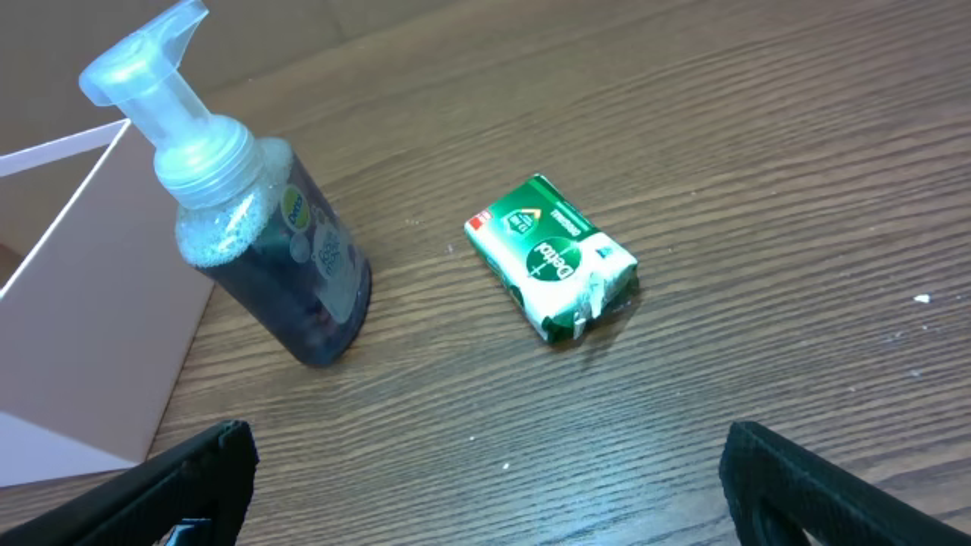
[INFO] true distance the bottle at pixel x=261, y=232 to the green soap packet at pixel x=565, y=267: 14.0 cm.
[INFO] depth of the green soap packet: 23.8 cm.
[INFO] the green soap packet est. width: 5.4 cm.
